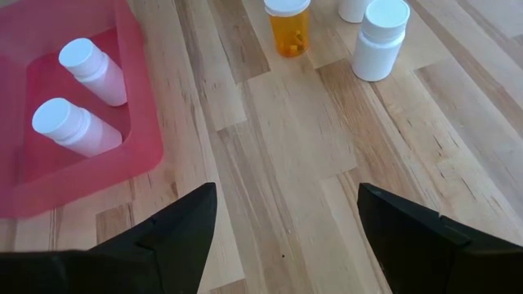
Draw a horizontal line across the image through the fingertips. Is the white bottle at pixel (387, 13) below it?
No.
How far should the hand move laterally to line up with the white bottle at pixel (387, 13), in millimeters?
Should be 89 millimeters right.
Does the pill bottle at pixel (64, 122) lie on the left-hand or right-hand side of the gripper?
Confirmed: left.
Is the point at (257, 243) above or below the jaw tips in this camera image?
The point at (257, 243) appears below the jaw tips in the camera image.
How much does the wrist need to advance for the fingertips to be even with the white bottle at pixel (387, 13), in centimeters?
Around 14.5 centimeters to go.
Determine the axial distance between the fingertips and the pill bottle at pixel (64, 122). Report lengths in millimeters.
122 millimeters in the pointing direction.
